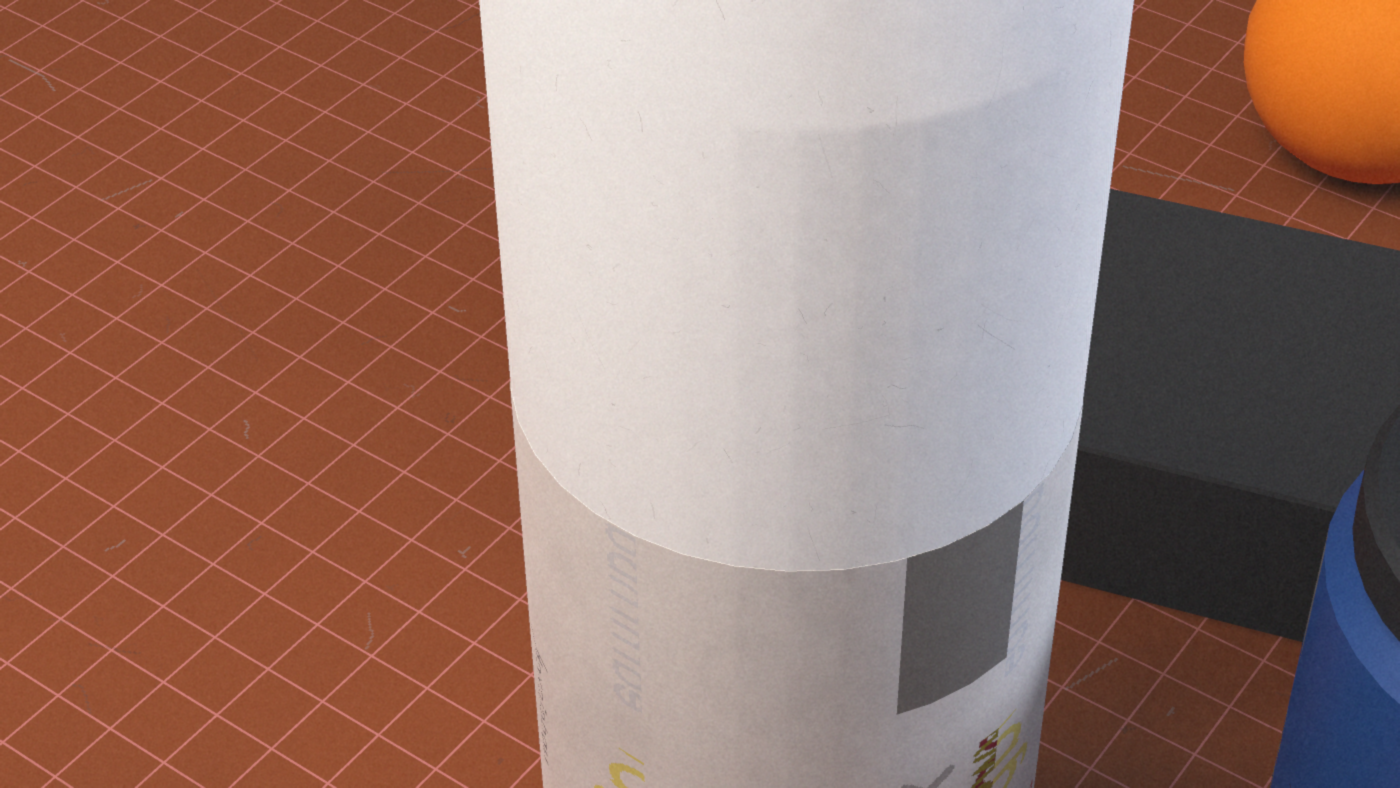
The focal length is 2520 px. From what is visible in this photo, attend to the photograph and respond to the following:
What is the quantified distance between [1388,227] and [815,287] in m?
0.38

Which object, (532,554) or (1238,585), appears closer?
(532,554)

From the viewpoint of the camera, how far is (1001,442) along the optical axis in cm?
35.2

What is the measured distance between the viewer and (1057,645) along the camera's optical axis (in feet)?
1.81

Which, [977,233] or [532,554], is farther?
[532,554]

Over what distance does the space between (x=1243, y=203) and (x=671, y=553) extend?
0.35 metres

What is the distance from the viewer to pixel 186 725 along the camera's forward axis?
0.54m

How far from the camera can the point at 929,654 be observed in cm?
37.4

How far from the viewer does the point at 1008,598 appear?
37.8cm

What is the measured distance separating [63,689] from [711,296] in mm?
272

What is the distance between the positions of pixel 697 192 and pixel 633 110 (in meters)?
0.01

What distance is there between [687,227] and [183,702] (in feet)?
0.87

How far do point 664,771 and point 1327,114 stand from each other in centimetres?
32.0

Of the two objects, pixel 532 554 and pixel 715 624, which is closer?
pixel 715 624

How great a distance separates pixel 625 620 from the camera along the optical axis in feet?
1.23

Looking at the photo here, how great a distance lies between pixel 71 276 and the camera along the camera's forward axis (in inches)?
25.45

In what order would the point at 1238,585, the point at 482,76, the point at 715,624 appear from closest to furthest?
the point at 715,624 < the point at 1238,585 < the point at 482,76

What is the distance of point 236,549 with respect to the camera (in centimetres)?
57.4

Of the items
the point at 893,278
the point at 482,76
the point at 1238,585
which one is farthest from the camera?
the point at 482,76

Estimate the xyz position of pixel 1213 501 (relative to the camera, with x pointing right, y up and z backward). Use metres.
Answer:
(0.109, -0.023, -0.532)

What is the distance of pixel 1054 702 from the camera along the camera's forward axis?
0.54 metres

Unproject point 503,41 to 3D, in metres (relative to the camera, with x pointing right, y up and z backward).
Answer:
(-0.025, 0.045, -0.324)

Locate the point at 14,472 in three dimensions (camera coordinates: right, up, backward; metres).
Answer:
(-0.162, -0.019, -0.594)
